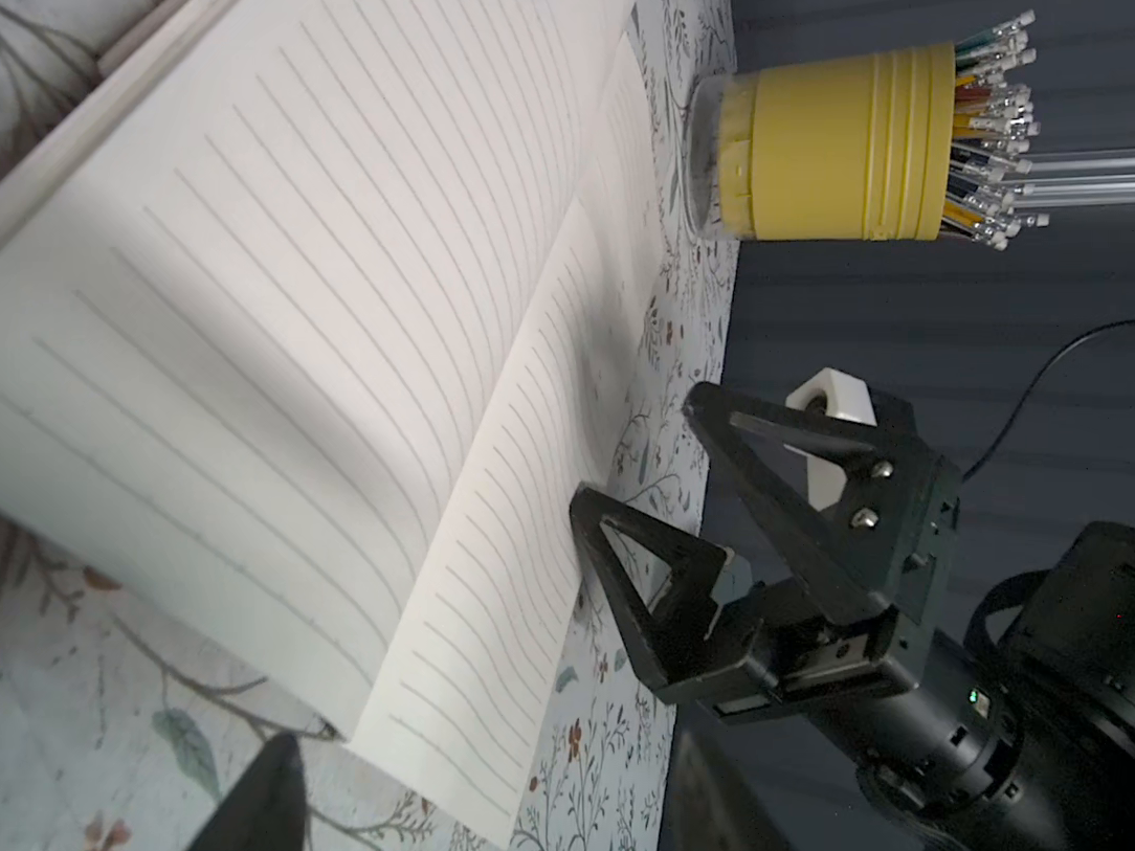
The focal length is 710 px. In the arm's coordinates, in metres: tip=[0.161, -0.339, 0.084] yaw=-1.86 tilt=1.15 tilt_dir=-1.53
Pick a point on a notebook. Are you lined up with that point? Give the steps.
Notebook: pixel (269, 361)
Where the gripper would land if lowered vertically: (131, 649)
Gap right in the image ~ 0.020 m
Gap up in the image ~ 0.047 m
Image right, in the arm's axes = (cos(yaw), sin(yaw)) = (cos(-1.86), sin(-1.86)) = (-0.285, -0.958)
Image up, in the arm's axes = (-sin(yaw), cos(yaw)) = (0.958, -0.285)
Move = gap right * image right + gap up * image up = 0.020 * (-0.285, -0.958) + 0.047 * (0.958, -0.285) = (0.039, -0.033) m
Target = tip + move = (0.161, -0.339) + (0.039, -0.033) = (0.200, -0.372) m
Distance to move = sqrt(0.039**2 + (-0.033)**2) = 0.051 m
Lined up (within 0.02 m)? 0.051 >= 0.02, so no
